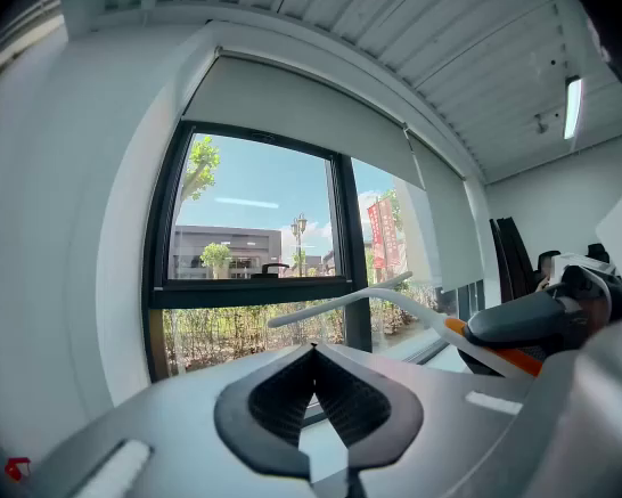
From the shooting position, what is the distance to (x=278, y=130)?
0.729 m

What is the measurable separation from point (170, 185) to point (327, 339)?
969mm

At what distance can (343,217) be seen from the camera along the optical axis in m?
0.869

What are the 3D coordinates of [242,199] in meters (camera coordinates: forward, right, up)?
(0.724, -0.304, 0.219)

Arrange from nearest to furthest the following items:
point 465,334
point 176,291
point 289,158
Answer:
point 465,334, point 176,291, point 289,158

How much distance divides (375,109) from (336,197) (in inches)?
42.52

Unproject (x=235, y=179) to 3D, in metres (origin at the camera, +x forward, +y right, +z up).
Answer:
(0.726, -0.344, 0.320)

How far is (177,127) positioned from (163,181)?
27.5cm

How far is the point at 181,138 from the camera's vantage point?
57.7 cm

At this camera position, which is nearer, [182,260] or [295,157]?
[182,260]

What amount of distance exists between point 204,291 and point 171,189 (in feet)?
1.339

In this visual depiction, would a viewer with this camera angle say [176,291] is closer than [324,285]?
Yes

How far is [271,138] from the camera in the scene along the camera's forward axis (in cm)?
77.8

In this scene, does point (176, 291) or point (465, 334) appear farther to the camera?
point (176, 291)

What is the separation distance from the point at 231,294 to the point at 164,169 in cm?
55.3

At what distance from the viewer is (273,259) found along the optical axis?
732 mm

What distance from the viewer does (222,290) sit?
0.575 metres

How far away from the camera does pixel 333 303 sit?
0.617 feet

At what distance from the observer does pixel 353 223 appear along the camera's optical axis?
0.854 metres

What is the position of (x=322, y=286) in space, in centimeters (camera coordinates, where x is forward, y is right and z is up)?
(75.6, 5.4, -16.9)

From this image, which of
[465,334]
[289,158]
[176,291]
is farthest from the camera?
[289,158]

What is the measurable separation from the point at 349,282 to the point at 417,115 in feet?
5.920

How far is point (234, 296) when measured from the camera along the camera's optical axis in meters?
0.592
